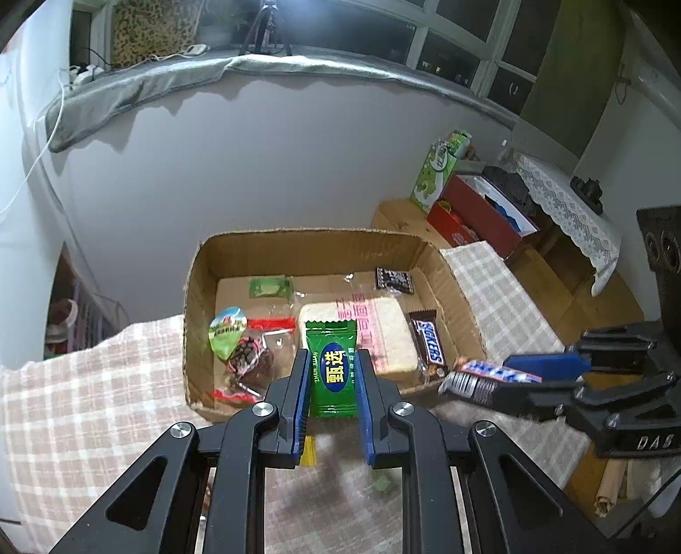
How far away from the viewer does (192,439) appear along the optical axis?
0.060 m

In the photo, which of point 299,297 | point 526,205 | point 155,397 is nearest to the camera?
point 155,397

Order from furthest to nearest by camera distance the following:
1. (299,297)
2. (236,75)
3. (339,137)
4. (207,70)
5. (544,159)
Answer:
(544,159) → (339,137) → (236,75) → (207,70) → (299,297)

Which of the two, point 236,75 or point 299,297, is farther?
point 236,75

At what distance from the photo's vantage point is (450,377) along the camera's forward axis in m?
0.137

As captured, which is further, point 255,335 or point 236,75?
point 236,75

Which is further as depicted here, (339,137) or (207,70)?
(339,137)

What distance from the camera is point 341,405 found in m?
0.113

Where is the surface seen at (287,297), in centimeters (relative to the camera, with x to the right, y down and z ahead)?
(-5.6, 2.2, 28.5)

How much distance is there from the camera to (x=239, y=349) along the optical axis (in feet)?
0.683

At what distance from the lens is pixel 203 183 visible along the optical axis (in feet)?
1.810

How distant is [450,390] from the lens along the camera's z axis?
135 millimetres

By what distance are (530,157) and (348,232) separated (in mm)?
1257

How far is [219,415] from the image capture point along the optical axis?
0.497ft

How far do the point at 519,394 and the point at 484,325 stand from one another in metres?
0.247

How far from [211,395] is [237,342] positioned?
5.3cm

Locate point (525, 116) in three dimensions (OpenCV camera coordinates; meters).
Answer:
(0.776, -0.678, 0.791)

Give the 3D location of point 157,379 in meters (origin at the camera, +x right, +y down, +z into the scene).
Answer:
(-0.173, 0.096, 0.200)

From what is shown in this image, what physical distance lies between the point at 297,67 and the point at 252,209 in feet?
1.261

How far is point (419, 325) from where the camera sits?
27.6 centimetres

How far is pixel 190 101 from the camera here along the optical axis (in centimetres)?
39.3

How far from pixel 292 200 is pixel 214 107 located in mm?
347

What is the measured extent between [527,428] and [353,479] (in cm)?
22.5
